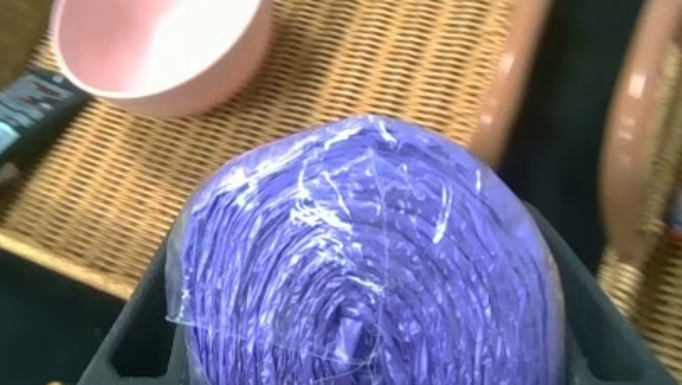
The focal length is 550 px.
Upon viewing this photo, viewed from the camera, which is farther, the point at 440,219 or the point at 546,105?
the point at 546,105

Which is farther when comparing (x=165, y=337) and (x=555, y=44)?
(x=555, y=44)

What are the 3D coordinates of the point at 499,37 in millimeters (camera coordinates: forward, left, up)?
(355, -99, 96)

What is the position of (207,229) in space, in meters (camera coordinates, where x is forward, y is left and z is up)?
(0.084, 0.021, -0.006)

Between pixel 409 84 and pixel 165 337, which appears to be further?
pixel 409 84

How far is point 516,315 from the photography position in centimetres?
8.0

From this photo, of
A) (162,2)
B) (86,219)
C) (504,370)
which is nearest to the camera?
(504,370)

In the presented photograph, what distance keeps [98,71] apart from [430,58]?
0.737 ft

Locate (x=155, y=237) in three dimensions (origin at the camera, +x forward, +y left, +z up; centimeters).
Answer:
(35.9, 12.5, -3.1)

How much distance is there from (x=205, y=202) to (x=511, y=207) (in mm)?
48

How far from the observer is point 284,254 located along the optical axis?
80mm

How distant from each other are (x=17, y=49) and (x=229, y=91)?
22.5 cm

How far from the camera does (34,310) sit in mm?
371

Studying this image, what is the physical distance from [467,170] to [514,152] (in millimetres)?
265

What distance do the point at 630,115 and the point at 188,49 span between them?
307mm

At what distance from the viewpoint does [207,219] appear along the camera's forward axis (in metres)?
0.085

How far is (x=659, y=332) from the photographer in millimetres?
281

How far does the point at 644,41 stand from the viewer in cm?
21.3

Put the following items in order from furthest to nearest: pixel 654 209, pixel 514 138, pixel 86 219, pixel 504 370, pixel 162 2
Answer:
pixel 162 2 → pixel 86 219 → pixel 514 138 → pixel 654 209 → pixel 504 370

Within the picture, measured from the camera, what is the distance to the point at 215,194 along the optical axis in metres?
0.086

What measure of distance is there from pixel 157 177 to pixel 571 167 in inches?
10.56

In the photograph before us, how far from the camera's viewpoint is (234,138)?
1.239 ft

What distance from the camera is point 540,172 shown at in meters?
0.328
